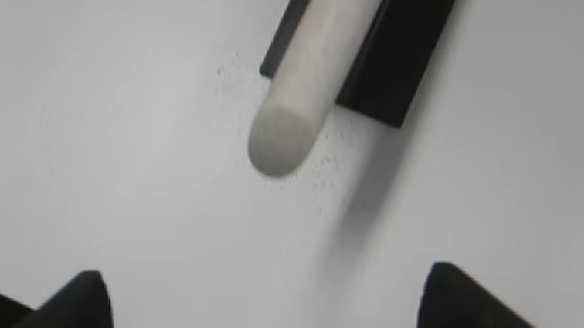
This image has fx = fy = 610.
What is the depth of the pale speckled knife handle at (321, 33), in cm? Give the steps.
Physical span ≈ 1.9 cm
Edges: (299, 23), (358, 50)
Apparent span = sqrt((358 - 299)^2 + (50 - 23)^2) = 65 px
Distance from the camera = focal length * physical span / apparent span = 610 * 1.9 / 65 = 17.8 cm
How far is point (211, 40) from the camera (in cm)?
32.5
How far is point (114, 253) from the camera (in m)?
0.316
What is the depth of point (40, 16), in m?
0.330
